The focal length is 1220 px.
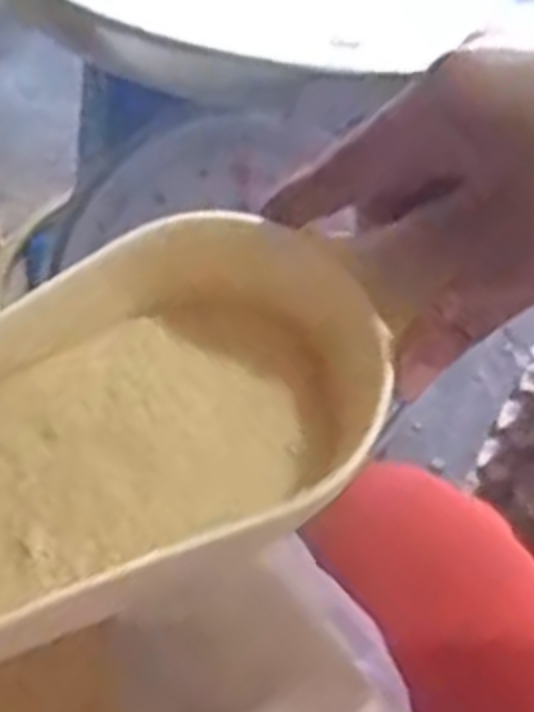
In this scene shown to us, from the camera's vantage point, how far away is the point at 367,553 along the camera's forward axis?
51.2cm

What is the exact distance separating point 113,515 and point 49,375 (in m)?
0.048

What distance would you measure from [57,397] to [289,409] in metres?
0.067

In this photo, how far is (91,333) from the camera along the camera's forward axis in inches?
13.98

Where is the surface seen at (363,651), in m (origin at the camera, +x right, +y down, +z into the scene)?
(0.034, 0.105, 0.432)

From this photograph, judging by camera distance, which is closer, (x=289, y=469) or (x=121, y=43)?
(x=289, y=469)

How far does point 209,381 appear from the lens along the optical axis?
13.88 inches

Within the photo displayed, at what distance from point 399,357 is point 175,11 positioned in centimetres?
33.2

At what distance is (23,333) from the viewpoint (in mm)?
354

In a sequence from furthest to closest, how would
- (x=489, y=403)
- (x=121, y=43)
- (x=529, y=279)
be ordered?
(x=489, y=403) > (x=121, y=43) > (x=529, y=279)

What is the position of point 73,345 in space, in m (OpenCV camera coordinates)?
(-0.056, -0.003, 0.354)

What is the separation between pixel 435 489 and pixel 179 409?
0.720ft

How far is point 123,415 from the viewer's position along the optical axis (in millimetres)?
344

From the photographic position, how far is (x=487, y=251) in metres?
0.321

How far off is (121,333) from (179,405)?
2.9 centimetres

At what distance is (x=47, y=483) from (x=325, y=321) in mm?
90

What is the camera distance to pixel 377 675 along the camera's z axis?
427 millimetres

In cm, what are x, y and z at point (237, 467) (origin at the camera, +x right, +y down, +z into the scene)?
(-0.8, 3.1, 33.8)

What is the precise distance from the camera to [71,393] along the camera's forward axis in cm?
34.8

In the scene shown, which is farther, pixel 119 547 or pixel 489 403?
pixel 489 403

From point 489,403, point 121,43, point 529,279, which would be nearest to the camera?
point 529,279

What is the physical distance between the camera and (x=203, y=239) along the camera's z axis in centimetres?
34.6
